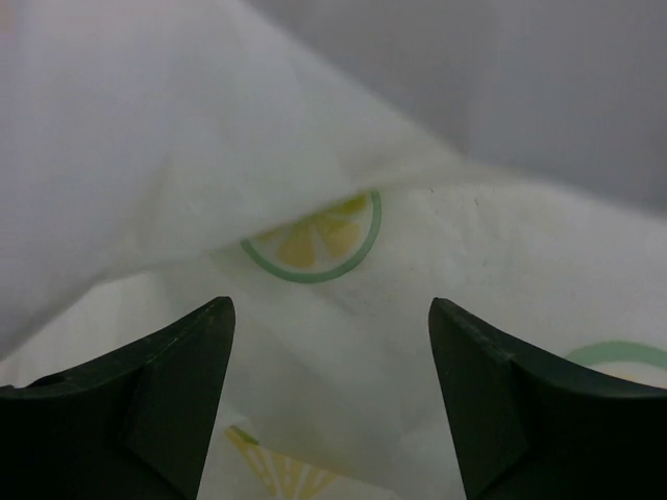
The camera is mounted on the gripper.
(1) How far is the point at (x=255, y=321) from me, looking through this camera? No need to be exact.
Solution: Roughly 17 cm.
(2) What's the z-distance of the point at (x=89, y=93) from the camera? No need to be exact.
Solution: Somewhere near 22 cm.
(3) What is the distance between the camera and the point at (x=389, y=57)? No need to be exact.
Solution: Depth: 20 cm.
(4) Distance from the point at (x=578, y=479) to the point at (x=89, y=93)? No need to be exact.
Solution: 26 cm
